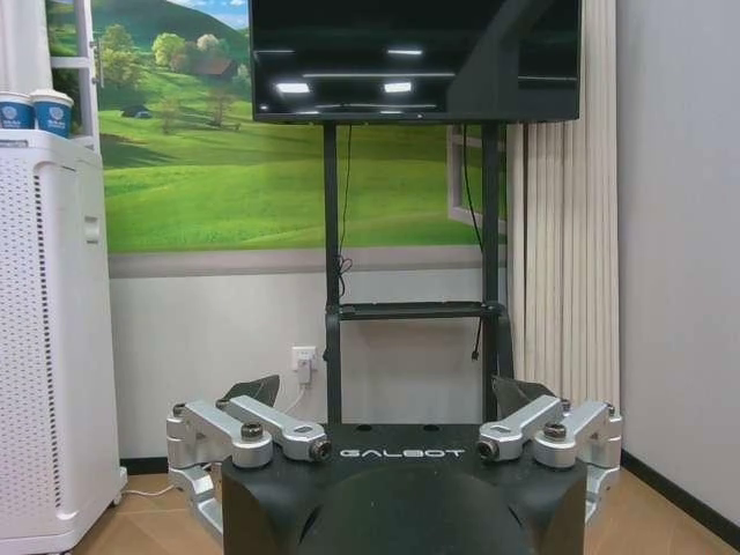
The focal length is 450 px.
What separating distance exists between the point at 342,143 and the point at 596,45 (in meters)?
0.875

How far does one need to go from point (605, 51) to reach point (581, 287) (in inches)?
30.18

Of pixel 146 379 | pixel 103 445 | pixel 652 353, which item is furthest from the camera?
pixel 146 379

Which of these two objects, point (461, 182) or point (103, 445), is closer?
point (103, 445)

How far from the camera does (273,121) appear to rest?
4.250ft

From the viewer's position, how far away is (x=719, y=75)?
114.2 cm

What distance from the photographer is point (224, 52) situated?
1.473 metres

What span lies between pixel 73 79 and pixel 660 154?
183.8 cm

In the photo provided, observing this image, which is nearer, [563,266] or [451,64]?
[451,64]

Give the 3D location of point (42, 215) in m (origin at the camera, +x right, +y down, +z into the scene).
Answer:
(-0.736, -0.149, 1.023)

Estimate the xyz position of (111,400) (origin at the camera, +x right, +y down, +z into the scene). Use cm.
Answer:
(-73.7, 35.0, 130.6)

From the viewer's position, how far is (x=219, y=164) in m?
1.499

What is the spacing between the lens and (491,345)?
1.483 metres

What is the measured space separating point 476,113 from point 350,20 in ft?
1.460

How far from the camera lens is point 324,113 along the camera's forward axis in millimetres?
1287

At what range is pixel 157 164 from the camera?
1480mm

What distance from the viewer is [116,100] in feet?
4.768

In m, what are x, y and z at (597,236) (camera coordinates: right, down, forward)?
(0.767, -0.146, 1.483)

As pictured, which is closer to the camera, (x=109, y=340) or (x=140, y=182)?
(x=109, y=340)

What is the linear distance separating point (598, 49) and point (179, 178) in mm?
1426

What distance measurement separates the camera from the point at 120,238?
1.487m

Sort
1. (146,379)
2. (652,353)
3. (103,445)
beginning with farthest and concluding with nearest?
(146,379)
(652,353)
(103,445)

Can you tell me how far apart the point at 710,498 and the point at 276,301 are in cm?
138.9
